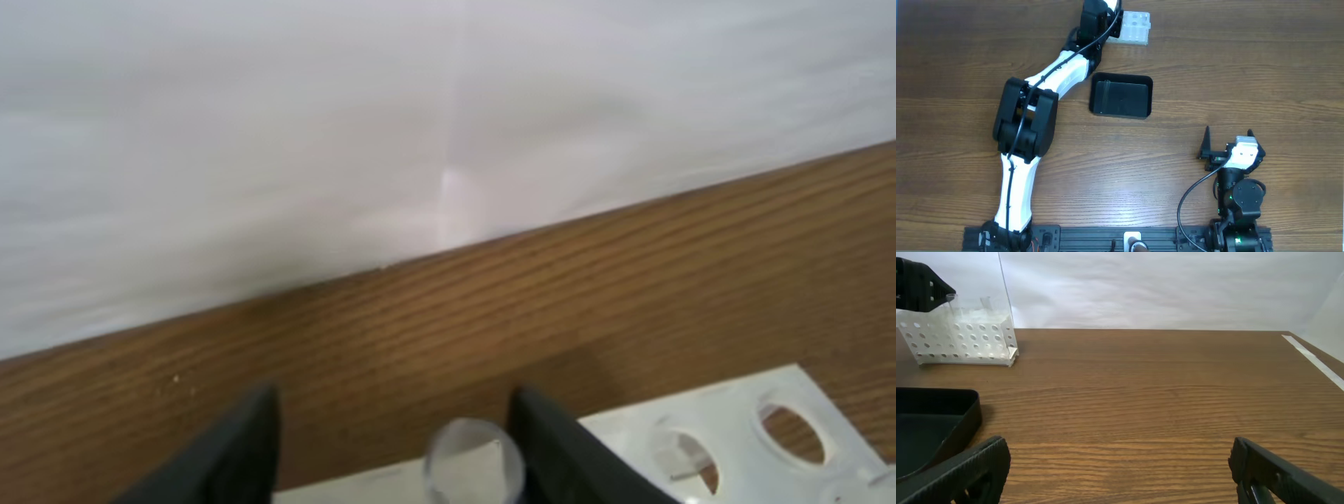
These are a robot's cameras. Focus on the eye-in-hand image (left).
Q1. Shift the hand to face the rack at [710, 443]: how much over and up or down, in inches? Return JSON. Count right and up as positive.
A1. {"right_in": 3.2, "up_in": -1.2}

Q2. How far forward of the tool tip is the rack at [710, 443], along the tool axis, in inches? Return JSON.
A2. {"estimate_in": 0.8}

